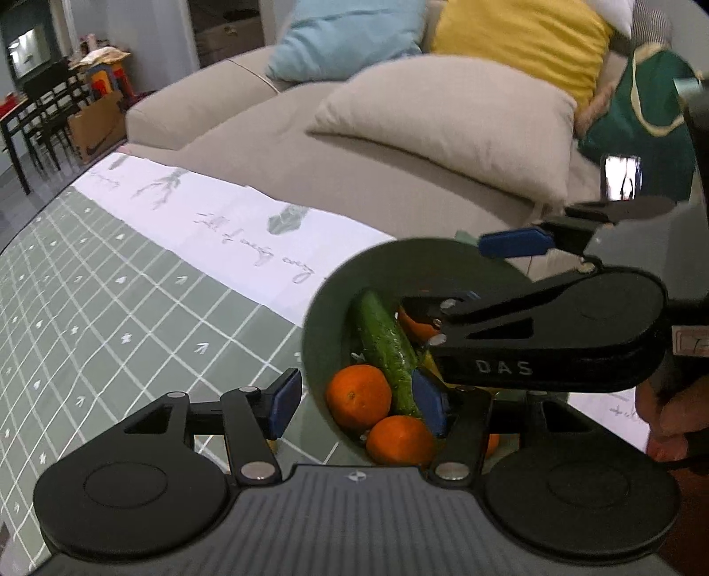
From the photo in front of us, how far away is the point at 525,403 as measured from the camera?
0.089 metres

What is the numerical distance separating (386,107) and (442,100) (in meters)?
0.090

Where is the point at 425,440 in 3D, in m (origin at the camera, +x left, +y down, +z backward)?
(-0.043, 0.089, -0.188)

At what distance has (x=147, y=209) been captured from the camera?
0.456m

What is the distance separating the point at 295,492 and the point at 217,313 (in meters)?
0.306

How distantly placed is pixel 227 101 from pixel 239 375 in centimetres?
74.5

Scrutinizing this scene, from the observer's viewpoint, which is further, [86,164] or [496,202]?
[86,164]

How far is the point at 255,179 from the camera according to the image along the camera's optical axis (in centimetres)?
48.0

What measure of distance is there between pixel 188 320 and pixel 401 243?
23.6 centimetres

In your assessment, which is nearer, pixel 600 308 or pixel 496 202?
pixel 600 308

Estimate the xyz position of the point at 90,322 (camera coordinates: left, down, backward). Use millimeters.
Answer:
(343, 34, -323)

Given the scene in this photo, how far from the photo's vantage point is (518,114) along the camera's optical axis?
1.372 feet

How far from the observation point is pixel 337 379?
218 millimetres

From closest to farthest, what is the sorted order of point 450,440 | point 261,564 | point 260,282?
point 261,564 → point 450,440 → point 260,282

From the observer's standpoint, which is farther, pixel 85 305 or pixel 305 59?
pixel 305 59

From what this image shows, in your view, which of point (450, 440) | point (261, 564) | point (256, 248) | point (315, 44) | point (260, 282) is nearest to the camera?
point (261, 564)

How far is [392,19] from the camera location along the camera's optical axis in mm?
626

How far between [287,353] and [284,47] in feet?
2.940

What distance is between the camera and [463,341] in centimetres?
11.3

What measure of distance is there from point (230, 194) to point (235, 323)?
0.238 m

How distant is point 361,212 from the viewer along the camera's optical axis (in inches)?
16.53

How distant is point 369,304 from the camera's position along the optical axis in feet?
0.869

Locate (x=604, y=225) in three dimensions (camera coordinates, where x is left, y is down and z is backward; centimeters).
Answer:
(-12.1, -3.4, -12.6)
